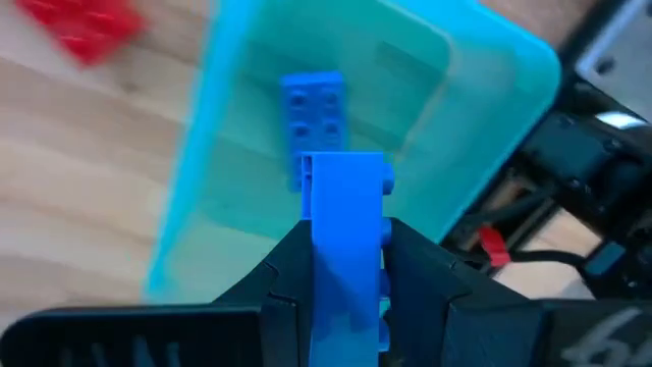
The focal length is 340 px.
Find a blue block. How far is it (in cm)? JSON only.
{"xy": [313, 91], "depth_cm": 16.6}
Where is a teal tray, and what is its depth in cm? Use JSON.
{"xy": [451, 75], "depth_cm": 18.6}
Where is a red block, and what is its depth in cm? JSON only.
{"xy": [92, 25], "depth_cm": 14.7}
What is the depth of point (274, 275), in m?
0.069
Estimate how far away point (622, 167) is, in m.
0.149
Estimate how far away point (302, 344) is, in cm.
6.8
